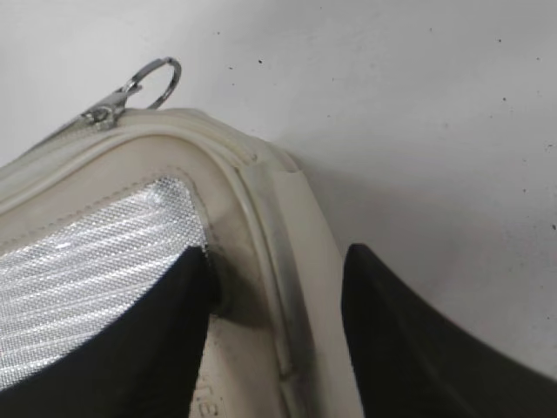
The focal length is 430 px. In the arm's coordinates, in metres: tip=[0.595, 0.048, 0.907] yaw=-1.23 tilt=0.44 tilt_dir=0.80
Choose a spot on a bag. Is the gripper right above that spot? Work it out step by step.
Bag: pixel (134, 206)
Spot straight below the gripper: (276, 282)
Error right in the image: about -0.040 m
Error up in the image: about 0.022 m
Image right, in the arm's axes = (cos(yaw), sin(yaw)) = (cos(-1.23), sin(-1.23)) = (0.334, -0.942)
Image up, in the arm's axes = (-sin(yaw), cos(yaw)) = (0.942, 0.334)
Move = error right * image right + error up * image up = -0.040 * (0.334, -0.942) + 0.022 * (0.942, 0.334) = (0.007, 0.045) m
New position = tip + move = (0.595, 0.048) + (0.007, 0.045) = (0.602, 0.093) m
Distance to move = sqrt(0.007^2 + 0.045^2) = 0.046 m
Lined up (within 0.02 m)? 0.046 >= 0.02, so no
